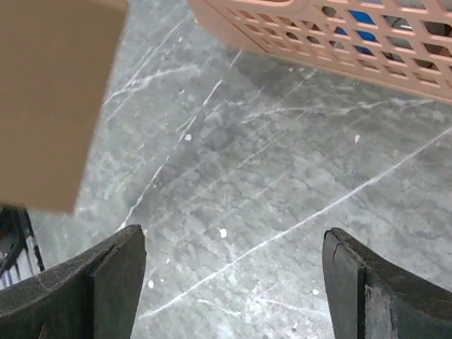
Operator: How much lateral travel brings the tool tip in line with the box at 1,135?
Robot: Probably 19.1 cm to the left.
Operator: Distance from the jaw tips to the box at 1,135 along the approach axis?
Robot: 15.4 cm in the pointing direction.
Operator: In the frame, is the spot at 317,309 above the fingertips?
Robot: No.
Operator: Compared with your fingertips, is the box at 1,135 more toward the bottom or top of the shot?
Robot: The box at 1,135 is nearer the top of the shot than the fingertips.
